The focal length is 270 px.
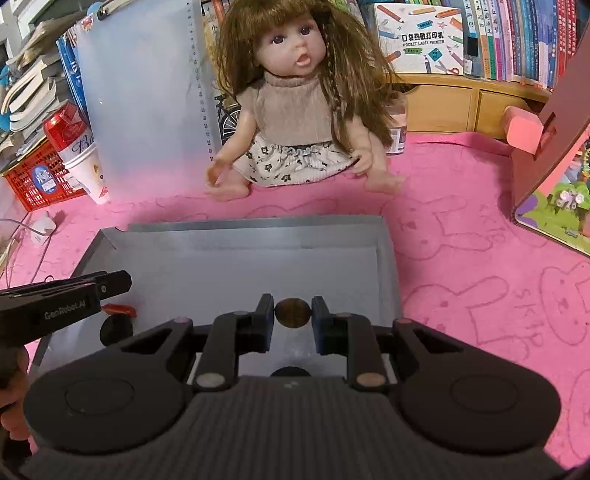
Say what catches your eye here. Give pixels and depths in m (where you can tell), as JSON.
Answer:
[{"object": "doll", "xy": [295, 111], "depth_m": 0.270}, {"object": "pink toy house", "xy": [553, 166]}]

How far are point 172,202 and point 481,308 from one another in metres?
0.359

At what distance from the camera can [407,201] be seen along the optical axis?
261 millimetres

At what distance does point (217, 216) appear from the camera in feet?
0.970

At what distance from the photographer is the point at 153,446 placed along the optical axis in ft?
0.109

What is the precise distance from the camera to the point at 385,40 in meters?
0.261

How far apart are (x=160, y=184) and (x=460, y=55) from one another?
44.5 cm

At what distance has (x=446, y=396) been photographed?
0.046m

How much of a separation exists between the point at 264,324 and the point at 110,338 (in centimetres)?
18.2

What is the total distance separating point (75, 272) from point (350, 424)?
30.1 centimetres

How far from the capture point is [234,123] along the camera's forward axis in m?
0.308

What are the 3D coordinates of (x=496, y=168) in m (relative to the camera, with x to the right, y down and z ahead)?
(0.259, -0.084, 0.271)

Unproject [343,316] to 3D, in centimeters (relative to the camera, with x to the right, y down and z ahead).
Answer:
(1.9, 3.0, 9.6)

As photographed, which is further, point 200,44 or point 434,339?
point 200,44

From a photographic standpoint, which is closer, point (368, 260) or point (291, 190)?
point (368, 260)

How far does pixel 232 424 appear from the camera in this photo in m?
0.042

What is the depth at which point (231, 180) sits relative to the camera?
30.4cm

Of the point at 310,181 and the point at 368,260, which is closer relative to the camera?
the point at 368,260
